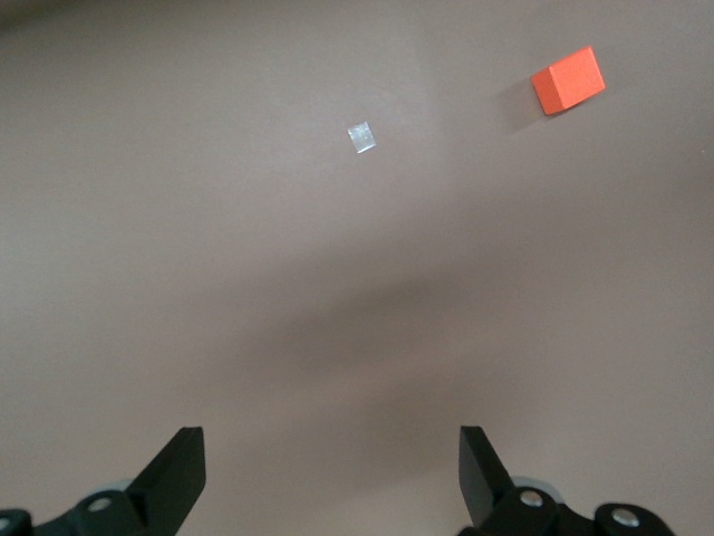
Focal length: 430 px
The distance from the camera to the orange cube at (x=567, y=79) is 46.7 centimeters.
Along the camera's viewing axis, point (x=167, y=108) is 49.9 centimeters out.
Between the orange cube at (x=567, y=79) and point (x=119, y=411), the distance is 68.5 centimeters.
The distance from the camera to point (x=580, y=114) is 51.7 centimeters.
